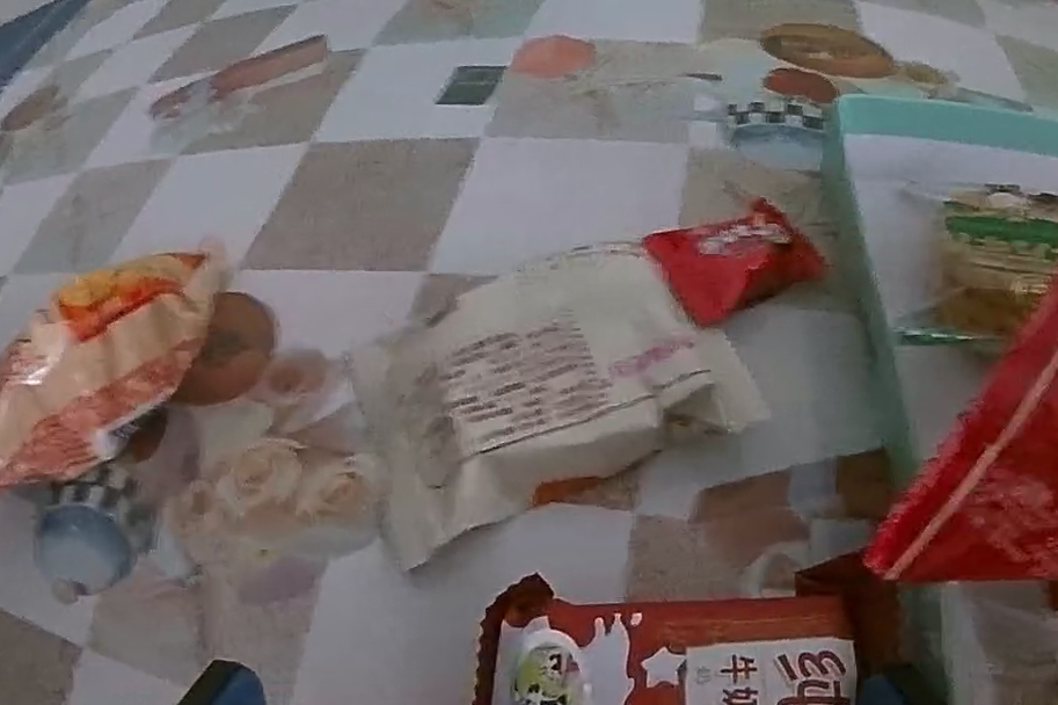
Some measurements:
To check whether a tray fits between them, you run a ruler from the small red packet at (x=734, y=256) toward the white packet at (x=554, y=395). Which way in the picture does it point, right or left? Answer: Left
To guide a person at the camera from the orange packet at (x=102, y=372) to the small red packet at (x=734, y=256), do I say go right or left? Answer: Right
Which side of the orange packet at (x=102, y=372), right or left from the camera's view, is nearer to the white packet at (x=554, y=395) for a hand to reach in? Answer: Right
